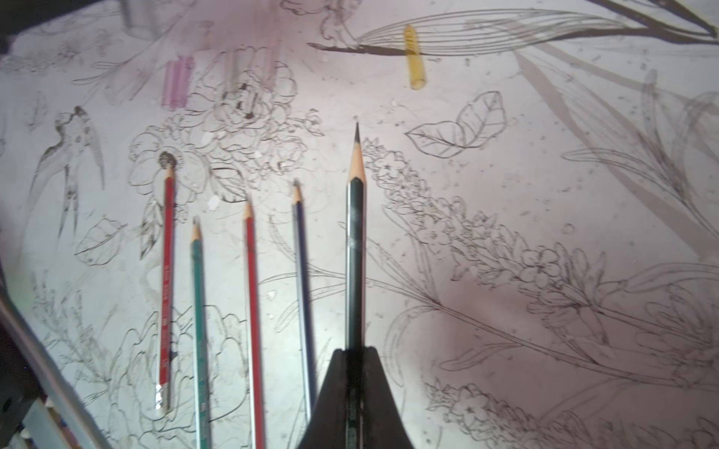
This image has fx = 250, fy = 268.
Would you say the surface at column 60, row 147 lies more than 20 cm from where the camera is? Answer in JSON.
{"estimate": true}
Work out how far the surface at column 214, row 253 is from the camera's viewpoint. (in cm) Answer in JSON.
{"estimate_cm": 19.9}
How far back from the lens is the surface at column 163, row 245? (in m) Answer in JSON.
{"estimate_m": 0.208}
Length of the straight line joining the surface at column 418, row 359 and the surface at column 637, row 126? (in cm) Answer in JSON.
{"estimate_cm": 18.5}
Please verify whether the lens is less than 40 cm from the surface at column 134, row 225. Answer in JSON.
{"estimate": true}
